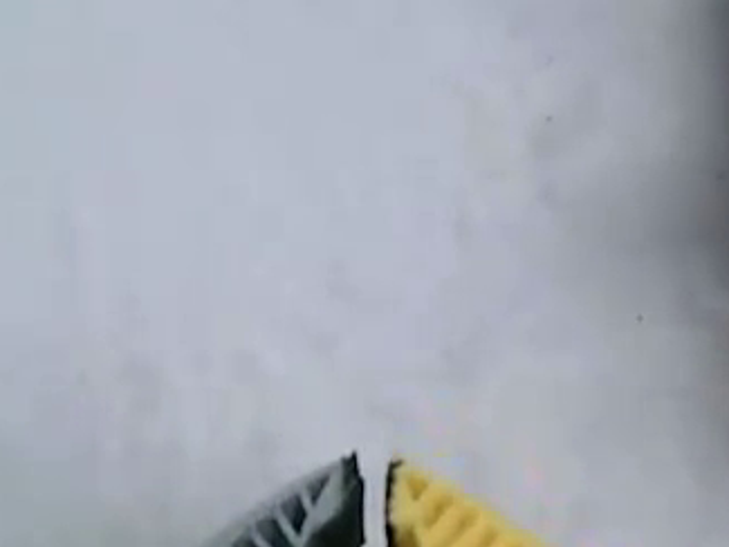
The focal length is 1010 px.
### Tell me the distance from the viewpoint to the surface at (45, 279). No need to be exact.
9 in.

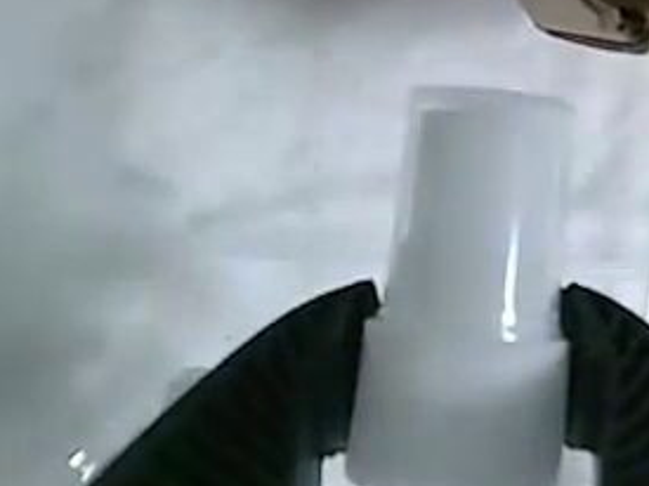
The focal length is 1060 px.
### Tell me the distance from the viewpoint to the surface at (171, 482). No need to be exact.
4 in.

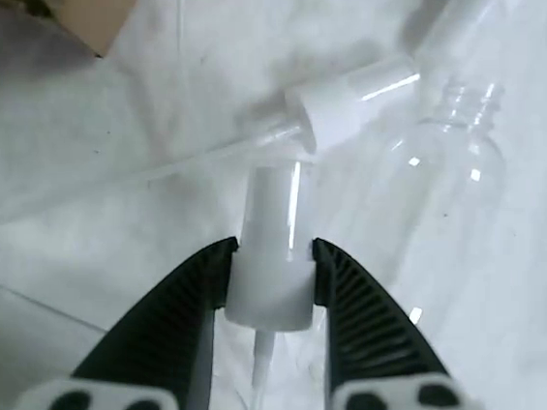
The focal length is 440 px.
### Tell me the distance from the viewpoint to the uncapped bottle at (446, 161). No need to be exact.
7 in.

